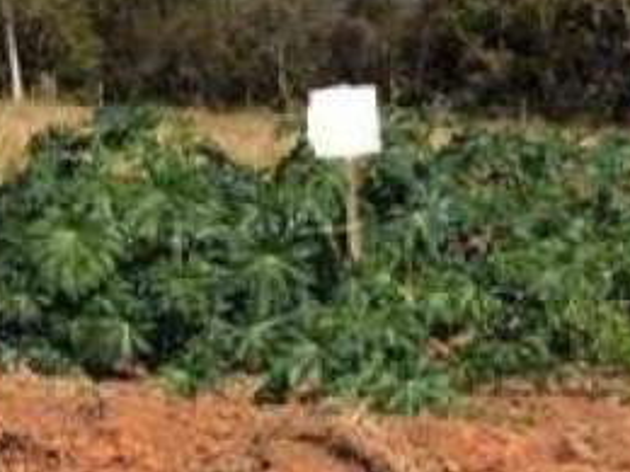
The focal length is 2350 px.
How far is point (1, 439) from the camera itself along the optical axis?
6710mm

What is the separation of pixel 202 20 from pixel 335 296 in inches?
1988

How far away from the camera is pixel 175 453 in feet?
21.5

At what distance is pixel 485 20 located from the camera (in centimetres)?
4993

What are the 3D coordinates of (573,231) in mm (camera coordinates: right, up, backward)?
(926, 18, -8400)

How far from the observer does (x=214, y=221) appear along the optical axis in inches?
317

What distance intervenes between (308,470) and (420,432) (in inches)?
18.0

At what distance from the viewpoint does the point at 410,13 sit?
54.6 meters

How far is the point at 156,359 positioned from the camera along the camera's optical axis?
775 centimetres

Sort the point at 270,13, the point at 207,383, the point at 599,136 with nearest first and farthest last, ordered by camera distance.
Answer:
the point at 207,383, the point at 599,136, the point at 270,13

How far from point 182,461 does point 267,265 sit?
1357mm

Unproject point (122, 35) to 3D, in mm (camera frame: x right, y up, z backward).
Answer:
(-4907, 5124, -60194)

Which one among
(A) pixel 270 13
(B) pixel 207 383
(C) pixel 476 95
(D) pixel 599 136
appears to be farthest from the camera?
(A) pixel 270 13

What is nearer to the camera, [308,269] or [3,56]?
[308,269]

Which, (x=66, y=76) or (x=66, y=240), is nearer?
(x=66, y=240)

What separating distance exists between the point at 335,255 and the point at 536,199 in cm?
103

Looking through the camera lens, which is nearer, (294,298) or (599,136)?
(294,298)

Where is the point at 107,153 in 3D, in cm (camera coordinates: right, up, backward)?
(-78, 31, -891)

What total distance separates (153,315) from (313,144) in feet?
2.61

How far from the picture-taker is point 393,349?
7.34m

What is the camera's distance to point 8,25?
52.0 metres

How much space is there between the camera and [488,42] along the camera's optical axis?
164 feet

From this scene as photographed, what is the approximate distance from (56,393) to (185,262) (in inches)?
35.2
